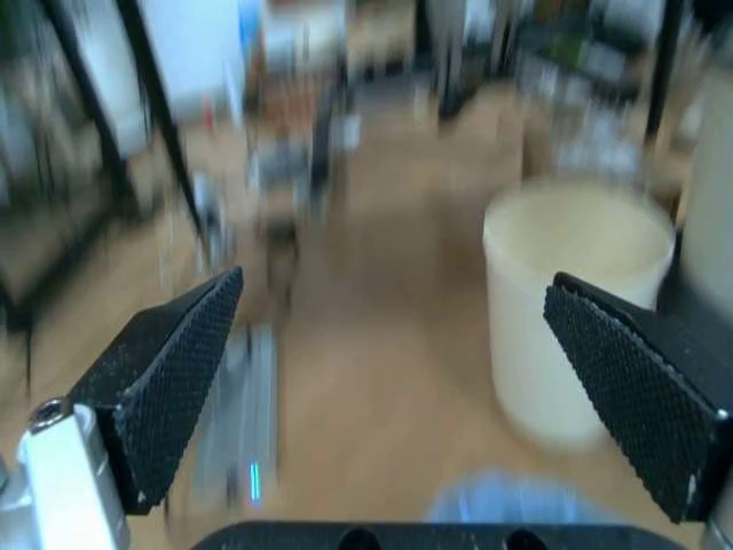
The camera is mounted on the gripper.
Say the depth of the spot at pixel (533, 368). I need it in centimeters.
51

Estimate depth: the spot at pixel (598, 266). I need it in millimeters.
579

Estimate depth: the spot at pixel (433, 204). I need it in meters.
1.12

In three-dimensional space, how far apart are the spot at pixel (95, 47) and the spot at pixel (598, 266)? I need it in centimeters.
238

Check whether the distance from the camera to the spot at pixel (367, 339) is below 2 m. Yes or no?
Yes

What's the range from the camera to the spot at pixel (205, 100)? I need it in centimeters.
240

